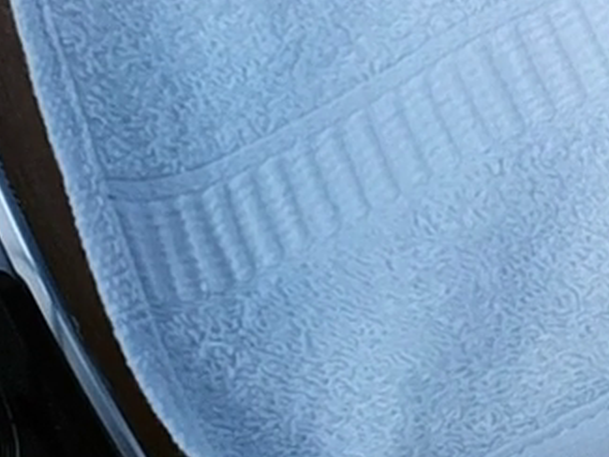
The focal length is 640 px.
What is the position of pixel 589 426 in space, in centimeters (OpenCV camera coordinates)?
(5.6, 4.0, 11.4)

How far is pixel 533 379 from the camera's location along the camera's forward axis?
4.56 inches

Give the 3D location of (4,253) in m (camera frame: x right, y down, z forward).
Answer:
(-0.091, 0.008, 0.178)

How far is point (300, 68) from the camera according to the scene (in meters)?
0.123

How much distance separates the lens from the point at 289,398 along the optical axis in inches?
4.82

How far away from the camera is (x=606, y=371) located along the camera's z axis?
113 millimetres

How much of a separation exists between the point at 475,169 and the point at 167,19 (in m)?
0.069

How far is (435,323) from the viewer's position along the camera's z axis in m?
0.119

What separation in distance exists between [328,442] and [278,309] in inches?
1.11

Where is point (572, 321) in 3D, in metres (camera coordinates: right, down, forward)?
(0.051, 0.018, 0.114)

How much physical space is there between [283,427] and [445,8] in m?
0.087

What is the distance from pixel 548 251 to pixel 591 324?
0.67 inches

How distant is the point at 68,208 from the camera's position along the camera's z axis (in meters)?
0.166

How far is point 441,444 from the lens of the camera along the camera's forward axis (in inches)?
4.61

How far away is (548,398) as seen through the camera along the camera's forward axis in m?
0.115

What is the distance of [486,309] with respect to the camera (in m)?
0.117

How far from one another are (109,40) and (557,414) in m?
0.120

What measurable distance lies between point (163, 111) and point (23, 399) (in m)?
0.113
